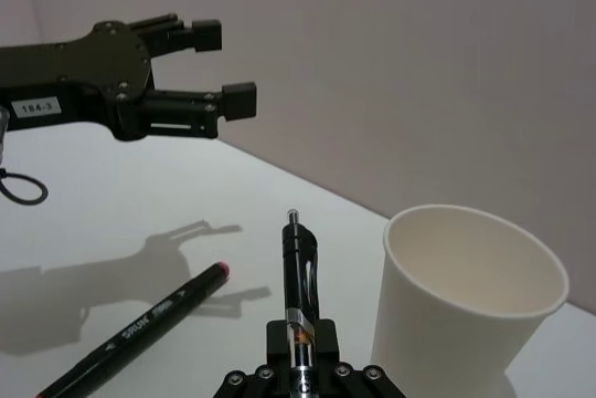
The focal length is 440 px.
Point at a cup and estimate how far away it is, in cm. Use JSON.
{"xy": [469, 321], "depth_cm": 18.4}
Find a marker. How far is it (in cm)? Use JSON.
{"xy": [128, 343], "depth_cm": 26.9}
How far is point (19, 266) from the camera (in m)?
0.331
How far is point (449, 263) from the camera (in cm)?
27.2
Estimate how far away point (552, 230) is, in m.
0.361
